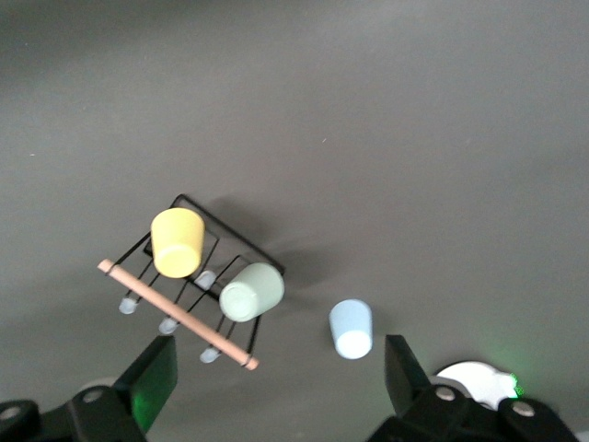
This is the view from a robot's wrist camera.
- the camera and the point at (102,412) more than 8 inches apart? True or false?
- False.
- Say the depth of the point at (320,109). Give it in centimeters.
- That's 54.6 centimeters.
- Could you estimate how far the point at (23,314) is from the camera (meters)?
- Around 0.706 meters.
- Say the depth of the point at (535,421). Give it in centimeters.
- The camera is 9.0 centimeters from the point at (535,421).
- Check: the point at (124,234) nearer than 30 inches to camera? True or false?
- True.
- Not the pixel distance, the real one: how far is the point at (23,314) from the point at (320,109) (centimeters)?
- Estimated: 70.3 centimeters.
